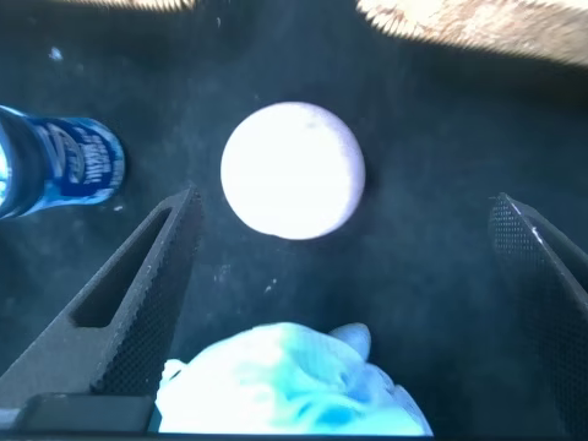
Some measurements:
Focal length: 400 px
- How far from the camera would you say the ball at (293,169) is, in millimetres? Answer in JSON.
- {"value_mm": 173}
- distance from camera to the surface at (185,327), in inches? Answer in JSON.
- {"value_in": 9.7}
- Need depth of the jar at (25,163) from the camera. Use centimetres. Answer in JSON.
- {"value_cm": 16.7}
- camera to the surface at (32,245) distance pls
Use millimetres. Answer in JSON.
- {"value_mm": 254}
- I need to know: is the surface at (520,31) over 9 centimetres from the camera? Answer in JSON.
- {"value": true}
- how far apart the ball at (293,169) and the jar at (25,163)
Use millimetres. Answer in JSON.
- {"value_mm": 109}
